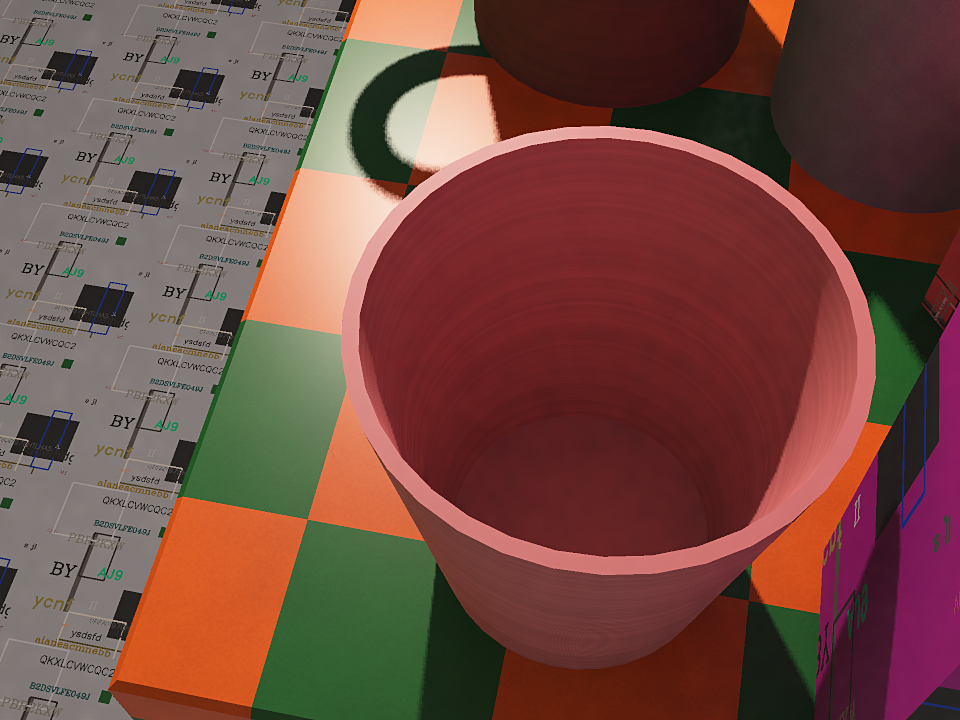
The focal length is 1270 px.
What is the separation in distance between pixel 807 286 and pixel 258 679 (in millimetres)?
143

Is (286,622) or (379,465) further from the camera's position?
(379,465)

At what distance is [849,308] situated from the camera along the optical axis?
0.722ft

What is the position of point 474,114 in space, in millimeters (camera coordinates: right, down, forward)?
(-2, -70, 361)

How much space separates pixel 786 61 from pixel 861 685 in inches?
7.04

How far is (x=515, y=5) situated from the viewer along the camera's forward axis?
0.345 meters

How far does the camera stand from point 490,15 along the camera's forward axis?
0.360m

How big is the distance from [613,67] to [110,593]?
3.236ft

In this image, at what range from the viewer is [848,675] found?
0.242 meters

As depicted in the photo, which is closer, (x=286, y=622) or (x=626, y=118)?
(x=286, y=622)

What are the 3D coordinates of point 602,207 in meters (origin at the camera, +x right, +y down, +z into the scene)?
(0.025, -0.031, 0.254)

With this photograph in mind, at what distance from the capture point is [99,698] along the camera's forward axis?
1150 mm

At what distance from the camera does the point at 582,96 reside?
1.178 feet

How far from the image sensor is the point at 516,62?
0.362 metres

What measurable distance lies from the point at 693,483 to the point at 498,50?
0.477 feet

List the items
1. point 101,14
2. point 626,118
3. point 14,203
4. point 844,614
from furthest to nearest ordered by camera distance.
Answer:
1. point 101,14
2. point 14,203
3. point 626,118
4. point 844,614

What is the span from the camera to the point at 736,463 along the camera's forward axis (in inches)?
10.69
